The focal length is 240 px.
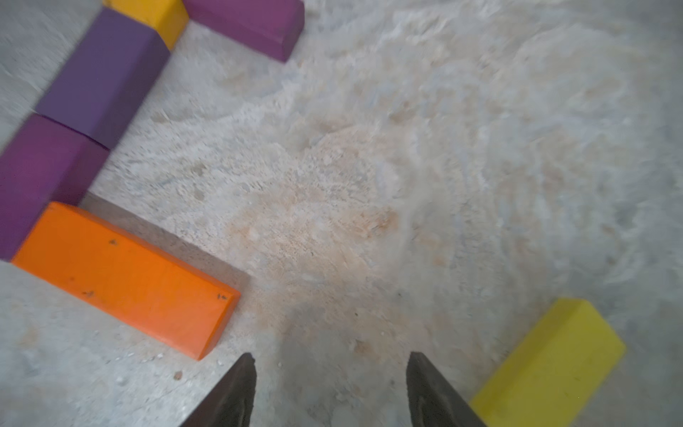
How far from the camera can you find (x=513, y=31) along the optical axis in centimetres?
16.5

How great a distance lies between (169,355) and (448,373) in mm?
140

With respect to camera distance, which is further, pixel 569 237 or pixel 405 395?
pixel 569 237

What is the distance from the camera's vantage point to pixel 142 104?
0.134m

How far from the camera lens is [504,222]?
0.141m

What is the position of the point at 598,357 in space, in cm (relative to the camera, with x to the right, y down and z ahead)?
(13.3, 6.1, 11.8)

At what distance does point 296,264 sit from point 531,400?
127 mm

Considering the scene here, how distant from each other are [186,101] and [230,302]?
110 mm

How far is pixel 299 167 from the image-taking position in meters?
0.136

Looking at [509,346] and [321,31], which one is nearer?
[509,346]

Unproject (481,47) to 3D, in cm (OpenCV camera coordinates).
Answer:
(10.1, -11.1, 16.0)

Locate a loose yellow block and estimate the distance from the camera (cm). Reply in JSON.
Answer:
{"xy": [550, 362], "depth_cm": 11.6}

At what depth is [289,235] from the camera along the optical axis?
0.424 feet

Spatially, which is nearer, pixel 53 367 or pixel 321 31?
pixel 53 367

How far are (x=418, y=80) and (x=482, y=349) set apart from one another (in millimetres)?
152

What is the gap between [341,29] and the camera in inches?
6.04

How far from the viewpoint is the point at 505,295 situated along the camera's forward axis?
0.134 meters

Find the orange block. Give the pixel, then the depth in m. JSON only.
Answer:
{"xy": [126, 277], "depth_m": 0.107}

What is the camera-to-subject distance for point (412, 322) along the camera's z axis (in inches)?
5.00
